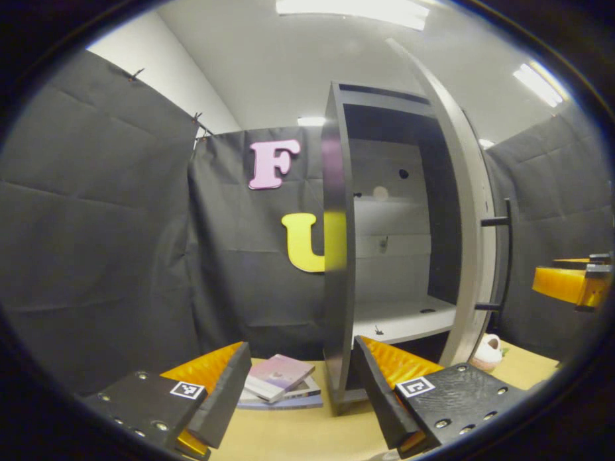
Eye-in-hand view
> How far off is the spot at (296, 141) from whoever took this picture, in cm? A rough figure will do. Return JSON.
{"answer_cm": 123}
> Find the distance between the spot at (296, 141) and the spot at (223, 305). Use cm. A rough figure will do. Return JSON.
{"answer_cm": 117}
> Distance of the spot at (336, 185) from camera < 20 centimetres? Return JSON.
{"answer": false}
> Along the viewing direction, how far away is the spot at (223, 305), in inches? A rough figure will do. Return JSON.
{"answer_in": 38}
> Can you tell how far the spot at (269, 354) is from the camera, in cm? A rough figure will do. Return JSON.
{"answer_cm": 90}
